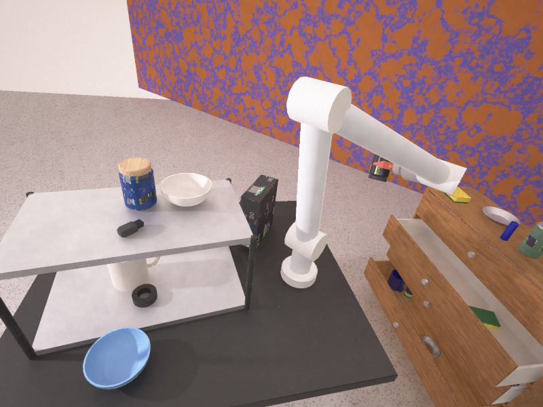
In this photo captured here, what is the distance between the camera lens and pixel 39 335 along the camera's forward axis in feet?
2.005

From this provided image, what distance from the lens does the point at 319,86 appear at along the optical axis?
1.603 ft

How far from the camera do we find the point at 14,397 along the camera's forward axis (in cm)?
52.8

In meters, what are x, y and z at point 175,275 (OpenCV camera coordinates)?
(-0.263, 0.198, 0.784)

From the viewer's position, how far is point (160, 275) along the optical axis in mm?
778

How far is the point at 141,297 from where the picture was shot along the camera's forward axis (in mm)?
715

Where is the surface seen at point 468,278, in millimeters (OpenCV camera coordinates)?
(904, 344, 1309)

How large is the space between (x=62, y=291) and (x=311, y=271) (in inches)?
25.34

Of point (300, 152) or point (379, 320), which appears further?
point (379, 320)

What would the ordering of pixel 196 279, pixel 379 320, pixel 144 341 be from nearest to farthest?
pixel 144 341
pixel 196 279
pixel 379 320

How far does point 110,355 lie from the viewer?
60.1 centimetres

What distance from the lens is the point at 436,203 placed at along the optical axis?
4.415ft

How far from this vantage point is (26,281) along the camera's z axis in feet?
5.229

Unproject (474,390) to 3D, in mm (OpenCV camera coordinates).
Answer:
(858, 789, 1206)

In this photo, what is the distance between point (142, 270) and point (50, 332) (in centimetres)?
21.5

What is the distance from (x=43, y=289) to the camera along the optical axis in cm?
72.0

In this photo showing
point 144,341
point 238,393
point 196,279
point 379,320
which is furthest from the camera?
point 379,320

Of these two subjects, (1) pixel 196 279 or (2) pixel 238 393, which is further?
(1) pixel 196 279

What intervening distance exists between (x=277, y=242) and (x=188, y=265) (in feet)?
0.988

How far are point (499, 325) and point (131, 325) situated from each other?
50.85 inches

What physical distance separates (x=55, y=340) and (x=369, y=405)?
1.262 m

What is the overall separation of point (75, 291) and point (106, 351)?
20.2cm
